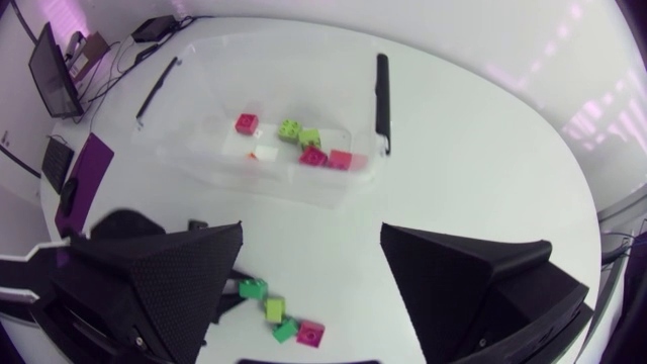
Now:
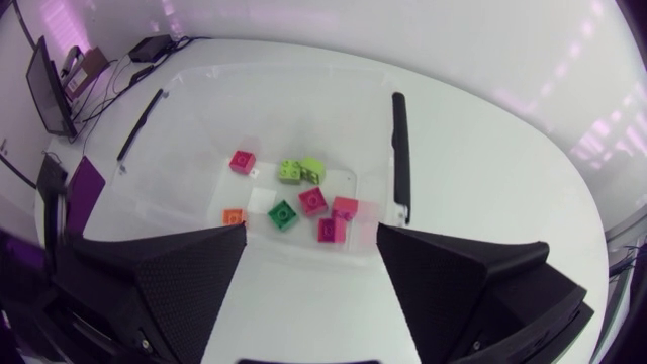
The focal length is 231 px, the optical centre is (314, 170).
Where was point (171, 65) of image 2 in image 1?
[176, 42]
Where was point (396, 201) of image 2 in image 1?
[377, 131]
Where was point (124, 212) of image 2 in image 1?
[134, 178]
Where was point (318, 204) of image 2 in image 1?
[318, 160]
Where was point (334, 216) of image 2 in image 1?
[330, 167]
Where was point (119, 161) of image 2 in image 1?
[138, 118]
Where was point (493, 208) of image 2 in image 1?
[480, 170]
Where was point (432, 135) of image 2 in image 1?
[421, 102]
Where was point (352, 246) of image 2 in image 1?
[346, 196]
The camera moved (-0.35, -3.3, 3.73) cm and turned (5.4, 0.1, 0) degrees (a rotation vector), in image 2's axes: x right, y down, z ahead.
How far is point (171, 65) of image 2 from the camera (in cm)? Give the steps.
In image 1: (176, 42)
Lens distortion: too large to triangulate
Depth by eye ≈ 60.3 cm
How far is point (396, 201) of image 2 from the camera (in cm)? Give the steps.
In image 1: (377, 131)
Lens distortion: small
Without the rotation = (377, 131) rotated by (-5.4, -0.1, 0) degrees = (376, 153)
Parallax in y = 153 - 201 = -48 px
Pixels from centre = 153 - 170 = -17 px
Depth = (focal length · move down - pixels from centre · move ahead) / parallax = (231 · (-3.3) - (-17) · 3.73) / (-48) = (-762.3 - (-63.41)) / (-48) = -698.89 / (-48) = 14.6 cm
